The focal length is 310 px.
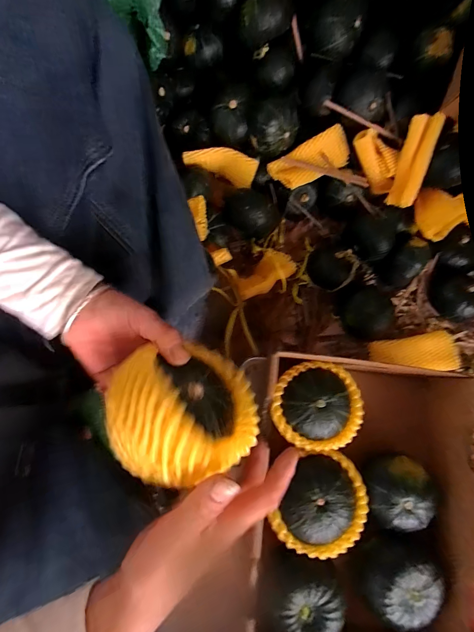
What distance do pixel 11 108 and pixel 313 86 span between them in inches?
18.88

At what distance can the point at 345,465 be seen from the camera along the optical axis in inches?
15.79

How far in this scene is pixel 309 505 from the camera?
14.57 inches

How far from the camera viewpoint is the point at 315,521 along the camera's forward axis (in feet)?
1.204

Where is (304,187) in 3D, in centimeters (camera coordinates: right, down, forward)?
(12.2, -23.0, 56.5)

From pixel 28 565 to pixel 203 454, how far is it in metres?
0.241

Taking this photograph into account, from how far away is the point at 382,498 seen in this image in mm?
384

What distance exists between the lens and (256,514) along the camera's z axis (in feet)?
0.784

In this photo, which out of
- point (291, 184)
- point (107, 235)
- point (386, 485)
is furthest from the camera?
point (291, 184)

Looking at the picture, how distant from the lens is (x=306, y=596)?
35.1 cm

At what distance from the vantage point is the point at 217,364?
295 millimetres

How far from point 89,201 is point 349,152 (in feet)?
1.534

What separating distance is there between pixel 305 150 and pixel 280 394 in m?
0.414

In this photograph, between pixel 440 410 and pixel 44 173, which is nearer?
pixel 44 173

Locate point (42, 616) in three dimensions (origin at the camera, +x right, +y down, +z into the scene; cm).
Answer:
(-13.6, 21.0, 21.9)

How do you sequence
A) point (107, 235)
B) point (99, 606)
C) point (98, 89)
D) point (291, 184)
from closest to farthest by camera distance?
1. point (99, 606)
2. point (98, 89)
3. point (107, 235)
4. point (291, 184)

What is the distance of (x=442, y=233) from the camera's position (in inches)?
20.76

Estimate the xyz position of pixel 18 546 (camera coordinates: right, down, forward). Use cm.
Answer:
(-20.6, 21.7, 29.5)

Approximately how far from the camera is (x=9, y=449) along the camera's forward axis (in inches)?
11.64

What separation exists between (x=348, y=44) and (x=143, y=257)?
0.503 metres

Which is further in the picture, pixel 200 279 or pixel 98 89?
pixel 200 279

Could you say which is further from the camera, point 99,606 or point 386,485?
point 386,485

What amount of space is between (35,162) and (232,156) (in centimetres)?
35.6
